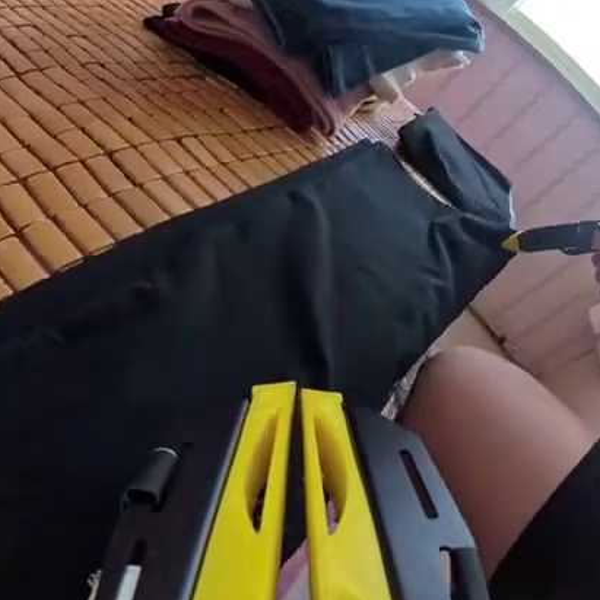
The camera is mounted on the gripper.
<question>The spot at pixel [440, 454] and the spot at pixel [402, 556]: which one is nearer to the camera?</question>
<answer>the spot at pixel [402, 556]</answer>
<question>Which of the two, the spot at pixel [60, 86] or the spot at pixel [70, 286], is further from the camera?</question>
<answer>the spot at pixel [60, 86]</answer>
<question>Please report the distance between the lens and the spot at pixel [586, 394].</question>
<answer>116.6 cm</answer>
<question>I need the actual distance from the spot at pixel [70, 286] to the spot at pixel [60, 86], not the on-screen one.</question>
<answer>23.4 cm</answer>
<question>Estimate the distance that separates the spot at pixel [586, 394] and the spot at pixel [374, 244].</question>
<answer>124.6 cm</answer>
<question>How far from the camera would you say the spot at pixel [374, 244] is?</question>
<answer>37.7 cm</answer>
<question>Determine whether the spot at pixel [424, 317] is located at a distance greater than 49 cm from the camera. Write 1 for yes and 0 for no.</question>
<answer>0</answer>
<question>how far apart the spot at pixel [424, 317] and the spot at pixel [402, 556]</question>
<answer>30.0 cm</answer>
